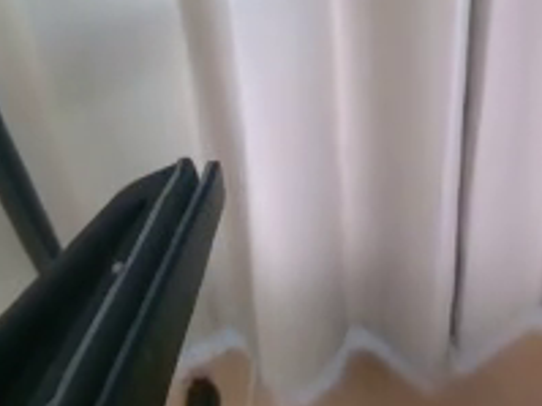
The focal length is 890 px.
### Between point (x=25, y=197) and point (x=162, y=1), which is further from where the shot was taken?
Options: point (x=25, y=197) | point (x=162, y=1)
point (x=162, y=1)

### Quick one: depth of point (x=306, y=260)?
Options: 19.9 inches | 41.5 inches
41.5 inches

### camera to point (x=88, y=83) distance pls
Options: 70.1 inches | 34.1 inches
34.1 inches

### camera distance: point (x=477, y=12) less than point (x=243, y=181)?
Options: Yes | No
Yes

